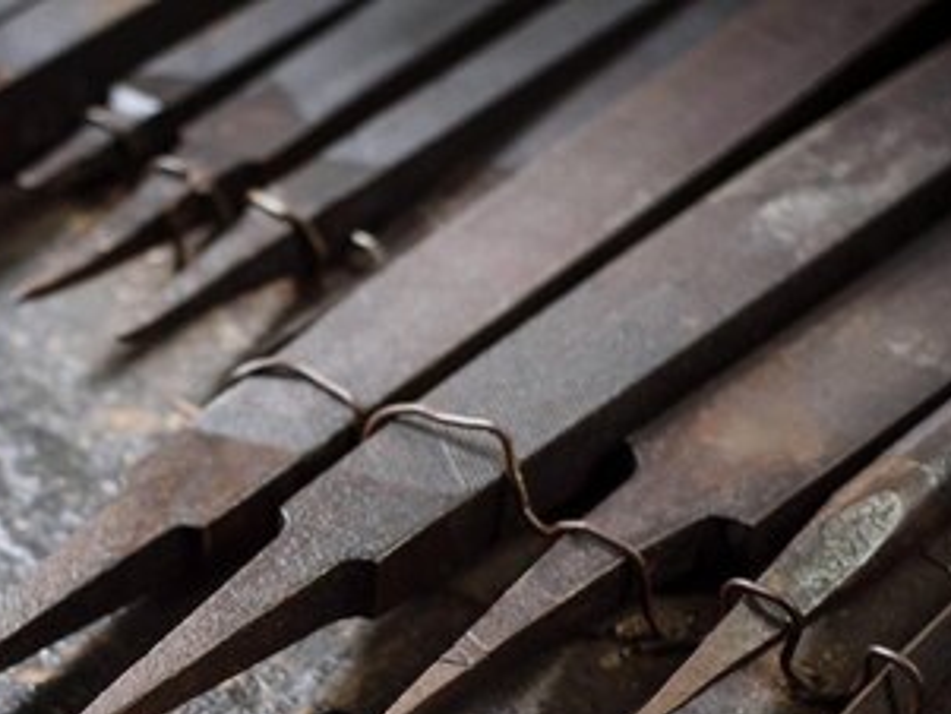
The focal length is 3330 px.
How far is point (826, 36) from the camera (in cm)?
67.2
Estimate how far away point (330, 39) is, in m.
0.715
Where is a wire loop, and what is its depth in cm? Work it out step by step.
Pixel: (526, 494)
Opposite edges: (387, 405), (661, 630)
Apparent size = sqrt((661 - 387)**2 + (630 - 405)**2) = 355 px
Actual size ~ 6.2 cm
Depth = focal length * actual size / apparent size = 3330 * 6.2 / 355 = 58.2 cm
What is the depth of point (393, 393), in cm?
60.0
